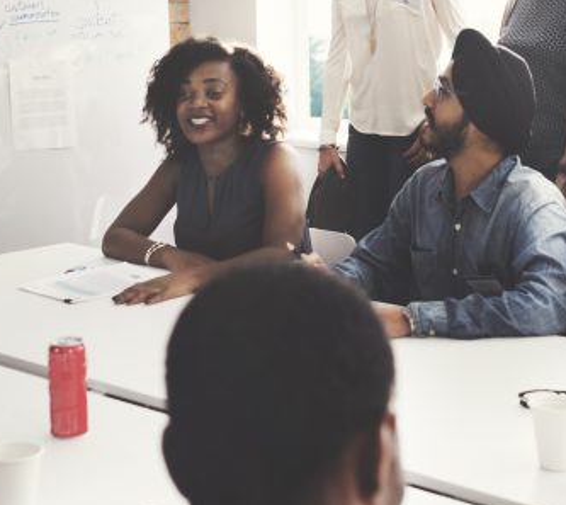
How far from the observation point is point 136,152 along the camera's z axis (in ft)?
18.3

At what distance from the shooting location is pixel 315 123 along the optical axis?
603cm

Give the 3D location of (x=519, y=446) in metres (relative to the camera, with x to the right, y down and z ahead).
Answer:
(0.37, 0.30, 2.17)

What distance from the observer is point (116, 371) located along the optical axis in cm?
264

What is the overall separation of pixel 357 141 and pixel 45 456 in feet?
9.82

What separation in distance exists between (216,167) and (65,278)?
1.74ft

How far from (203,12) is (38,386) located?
3816 mm

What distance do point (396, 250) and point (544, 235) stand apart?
0.46m

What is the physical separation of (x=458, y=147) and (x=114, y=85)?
2584 mm

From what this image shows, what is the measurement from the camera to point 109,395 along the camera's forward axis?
2.56 m

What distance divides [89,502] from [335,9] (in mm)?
3336

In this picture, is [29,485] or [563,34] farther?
[563,34]

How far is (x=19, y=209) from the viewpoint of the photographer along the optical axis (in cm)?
537

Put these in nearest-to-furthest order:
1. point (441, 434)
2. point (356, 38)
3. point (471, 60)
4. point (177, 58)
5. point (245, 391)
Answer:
point (245, 391)
point (441, 434)
point (471, 60)
point (177, 58)
point (356, 38)

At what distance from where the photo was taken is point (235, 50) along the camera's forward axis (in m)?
3.68

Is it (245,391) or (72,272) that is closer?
(245,391)

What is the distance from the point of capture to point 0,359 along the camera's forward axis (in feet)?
9.13

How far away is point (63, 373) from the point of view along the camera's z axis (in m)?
2.24

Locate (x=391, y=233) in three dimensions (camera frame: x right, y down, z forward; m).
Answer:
(0.26, -0.05, 3.35)

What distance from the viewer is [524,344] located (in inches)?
110

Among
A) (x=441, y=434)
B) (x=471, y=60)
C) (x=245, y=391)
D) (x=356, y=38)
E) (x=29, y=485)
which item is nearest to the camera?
(x=245, y=391)

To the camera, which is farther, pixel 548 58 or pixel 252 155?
pixel 548 58

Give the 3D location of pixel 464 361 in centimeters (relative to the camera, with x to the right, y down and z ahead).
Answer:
(35, 21, 267)
